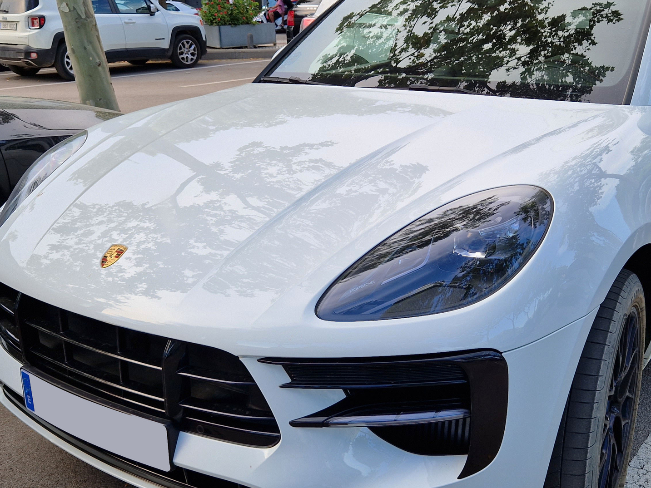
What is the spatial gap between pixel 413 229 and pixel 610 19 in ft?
4.49

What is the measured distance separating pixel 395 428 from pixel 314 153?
915 millimetres

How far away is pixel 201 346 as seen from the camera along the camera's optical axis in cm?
188

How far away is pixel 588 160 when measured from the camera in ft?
7.12

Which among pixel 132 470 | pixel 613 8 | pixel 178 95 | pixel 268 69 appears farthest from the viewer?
pixel 178 95

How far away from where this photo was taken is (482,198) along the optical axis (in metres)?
2.04

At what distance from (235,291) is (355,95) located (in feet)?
4.11

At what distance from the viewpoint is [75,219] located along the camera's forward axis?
233 cm

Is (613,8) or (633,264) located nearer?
(633,264)

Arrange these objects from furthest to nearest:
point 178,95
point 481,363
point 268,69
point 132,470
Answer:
point 178,95 → point 268,69 → point 132,470 → point 481,363

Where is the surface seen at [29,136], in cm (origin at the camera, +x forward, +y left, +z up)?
(400, 139, 50)

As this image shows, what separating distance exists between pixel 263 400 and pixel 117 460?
1.72 feet

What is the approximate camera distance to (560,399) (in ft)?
6.17

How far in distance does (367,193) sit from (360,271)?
1.08ft

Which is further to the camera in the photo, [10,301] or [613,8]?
[613,8]

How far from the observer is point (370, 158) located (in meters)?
2.32

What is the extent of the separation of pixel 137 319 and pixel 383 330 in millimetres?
563

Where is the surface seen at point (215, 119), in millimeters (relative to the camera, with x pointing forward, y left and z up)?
(2860, 372, 421)

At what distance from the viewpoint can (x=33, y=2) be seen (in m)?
14.8

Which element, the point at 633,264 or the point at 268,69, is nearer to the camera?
the point at 633,264

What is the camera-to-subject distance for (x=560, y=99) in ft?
8.59

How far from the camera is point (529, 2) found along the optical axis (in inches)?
119

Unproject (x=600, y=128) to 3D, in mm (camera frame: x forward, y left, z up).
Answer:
(2359, -784, 330)
